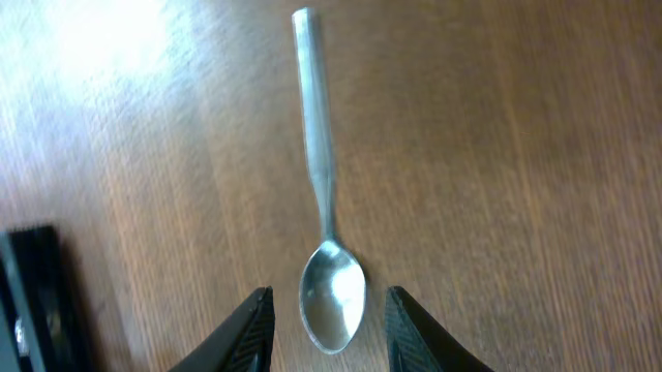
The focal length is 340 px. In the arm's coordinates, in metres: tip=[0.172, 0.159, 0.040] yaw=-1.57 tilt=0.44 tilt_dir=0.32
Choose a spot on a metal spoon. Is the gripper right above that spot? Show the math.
Metal spoon: pixel (332, 285)
Where the gripper would land: (347, 260)
Offset right in the picture ≈ -0.006 m
Offset up in the picture ≈ -0.010 m
Picture right, in the arm's axes = (cos(yaw), sin(yaw)) = (cos(-1.57), sin(-1.57)) = (0.001, -1.000)
Picture up, in the arm's axes = (-sin(yaw), cos(yaw)) = (1.000, 0.001)
Move = offset right · picture right + offset up · picture up = -0.006 · (0.001, -1.000) + (-0.010) · (1.000, 0.001) = (-0.010, 0.006) m
Target = tip + move = (0.172, 0.159) + (-0.010, 0.006) = (0.162, 0.165) m
Length of the move = √((-0.010)² + 0.006²) = 0.012 m
Lined up (within 0.02 m)? 0.012 < 0.02, so yes
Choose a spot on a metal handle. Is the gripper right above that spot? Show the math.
Metal handle: pixel (304, 17)
Where the gripper would land: (347, 260)
Offset right in the picture ≈ -0.020 m
Offset up in the picture ≈ 0.104 m
Picture right, in the arm's axes = (cos(yaw), sin(yaw)) = (cos(-1.57), sin(-1.57)) = (0.001, -1.000)
Picture up, in the arm's axes = (-sin(yaw), cos(yaw)) = (1.000, 0.001)
Move = offset right · picture right + offset up · picture up = -0.020 · (0.001, -1.000) + 0.104 · (1.000, 0.001) = (0.104, 0.020) m
Target = tip + move = (0.172, 0.159) + (0.104, 0.020) = (0.276, 0.179) m
Length of the move = √(0.104² + 0.020²) = 0.106 m
Lined up (within 0.02 m)? 0.106 ≥ 0.02, so no
